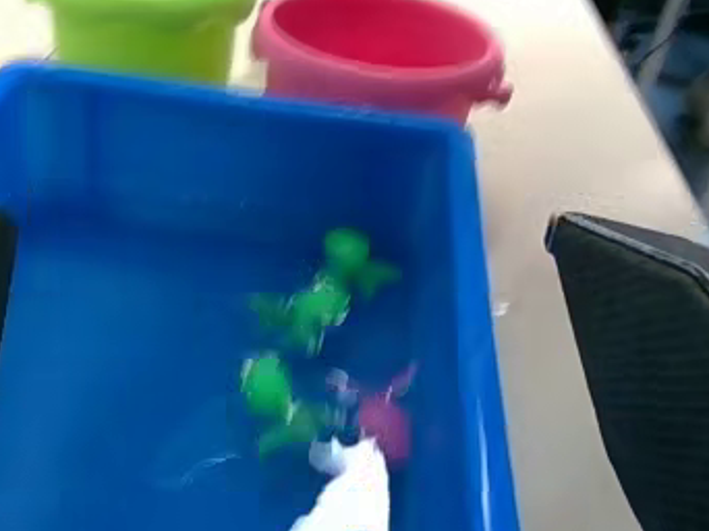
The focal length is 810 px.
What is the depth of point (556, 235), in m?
0.099
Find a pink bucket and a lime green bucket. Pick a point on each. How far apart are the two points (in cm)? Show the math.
Pink bucket: pixel (399, 52), depth ≈ 39.7 cm
Lime green bucket: pixel (146, 25), depth ≈ 37.0 cm
Offset across the image ≈ 12.1 cm
Depth offset = 39.7 - 37.0 = 2.7 cm
Distance = √(offset across the image² + depth offset²) = √(12.1² + 2.7²) = 12.4 cm
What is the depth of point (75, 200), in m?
0.363
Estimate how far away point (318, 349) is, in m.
0.295
